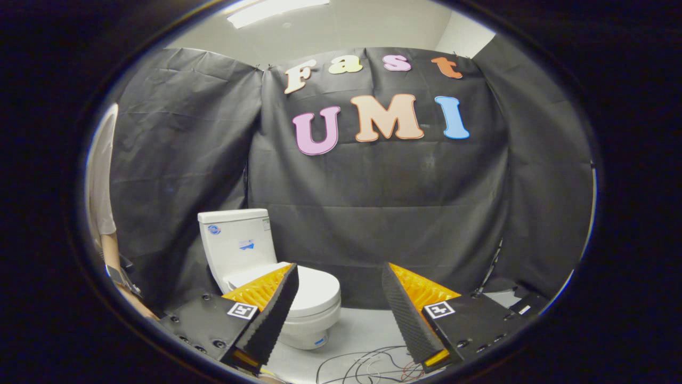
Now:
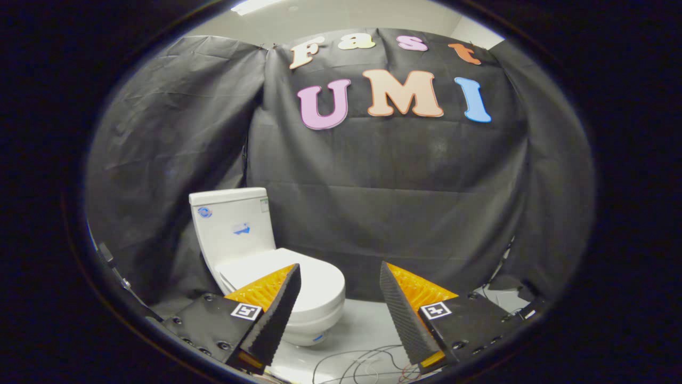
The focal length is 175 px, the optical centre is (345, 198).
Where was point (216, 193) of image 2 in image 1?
[223, 213]
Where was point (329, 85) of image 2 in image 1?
[321, 112]
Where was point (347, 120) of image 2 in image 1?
[337, 146]
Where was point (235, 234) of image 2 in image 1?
[241, 250]
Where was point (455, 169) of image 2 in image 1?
[436, 185]
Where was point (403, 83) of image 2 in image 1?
[386, 108]
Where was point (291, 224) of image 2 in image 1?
[290, 241]
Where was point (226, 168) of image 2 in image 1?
[229, 189]
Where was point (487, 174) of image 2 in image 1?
[467, 187]
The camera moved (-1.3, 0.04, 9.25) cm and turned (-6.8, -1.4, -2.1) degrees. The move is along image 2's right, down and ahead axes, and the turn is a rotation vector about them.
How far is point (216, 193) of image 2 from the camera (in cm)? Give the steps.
In image 1: (223, 213)
Lens distortion: too large to triangulate
Depth by eye ≈ 47.5 cm
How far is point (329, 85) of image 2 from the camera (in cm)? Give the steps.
In image 1: (321, 112)
Lens distortion: too large to triangulate
Depth by eye ≈ 70.4 cm
